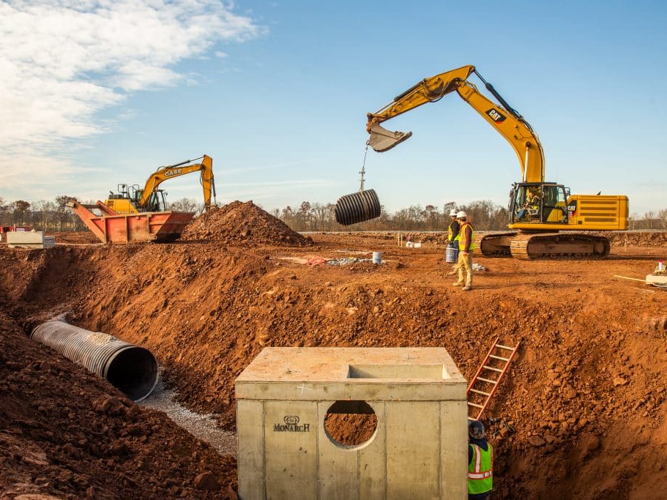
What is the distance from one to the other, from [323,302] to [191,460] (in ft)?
15.1

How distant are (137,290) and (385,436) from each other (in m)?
10.5

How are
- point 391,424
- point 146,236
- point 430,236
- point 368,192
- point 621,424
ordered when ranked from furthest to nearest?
point 430,236 → point 146,236 → point 368,192 → point 621,424 → point 391,424

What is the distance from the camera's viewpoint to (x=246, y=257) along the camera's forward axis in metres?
13.7

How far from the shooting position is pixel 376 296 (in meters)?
10.2

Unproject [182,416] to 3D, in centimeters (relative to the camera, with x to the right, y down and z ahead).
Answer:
(-268, 295, 903)

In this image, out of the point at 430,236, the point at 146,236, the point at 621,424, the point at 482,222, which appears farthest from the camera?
the point at 482,222

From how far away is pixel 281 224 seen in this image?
808 inches

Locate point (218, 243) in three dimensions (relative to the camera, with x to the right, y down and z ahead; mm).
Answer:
(-4106, -235, 18169)

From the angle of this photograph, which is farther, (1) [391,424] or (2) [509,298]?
(2) [509,298]

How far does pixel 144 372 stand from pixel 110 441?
14.0 ft

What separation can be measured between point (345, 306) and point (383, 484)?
471 cm

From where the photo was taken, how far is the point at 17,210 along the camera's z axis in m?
43.5

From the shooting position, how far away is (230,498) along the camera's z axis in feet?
19.0

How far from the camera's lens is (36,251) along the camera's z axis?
54.1 ft

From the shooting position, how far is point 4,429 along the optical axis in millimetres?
4939

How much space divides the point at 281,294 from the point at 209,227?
1056cm

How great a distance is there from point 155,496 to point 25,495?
159 cm

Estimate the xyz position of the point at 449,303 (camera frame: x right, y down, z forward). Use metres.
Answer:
(2.23, 1.02, 9.83)

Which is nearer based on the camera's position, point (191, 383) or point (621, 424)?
point (621, 424)

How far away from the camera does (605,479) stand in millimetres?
6854

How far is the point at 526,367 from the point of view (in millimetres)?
8272

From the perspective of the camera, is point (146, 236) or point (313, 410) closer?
point (313, 410)
